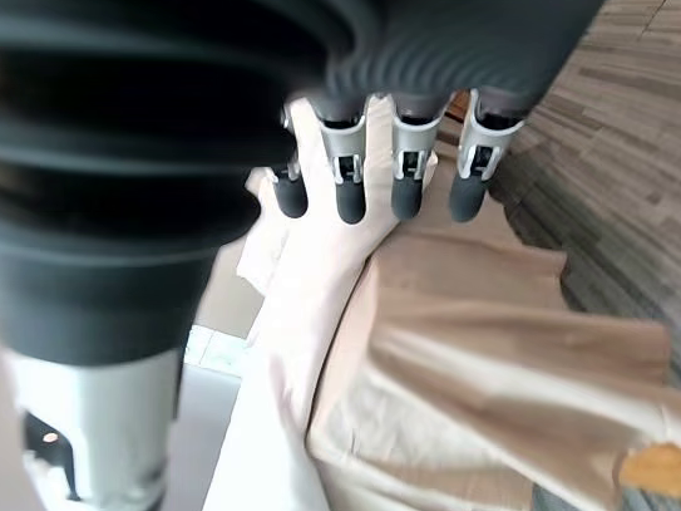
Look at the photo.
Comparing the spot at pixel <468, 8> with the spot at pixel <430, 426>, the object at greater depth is the spot at pixel <430, 426>.
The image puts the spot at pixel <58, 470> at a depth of 0.081 metres.
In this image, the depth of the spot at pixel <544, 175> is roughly 1.109 metres.
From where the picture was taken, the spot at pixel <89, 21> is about 0.049 metres away.
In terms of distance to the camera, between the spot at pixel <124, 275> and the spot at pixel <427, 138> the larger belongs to the spot at pixel <427, 138>.
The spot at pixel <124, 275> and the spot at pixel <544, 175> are 1.222 metres apart.
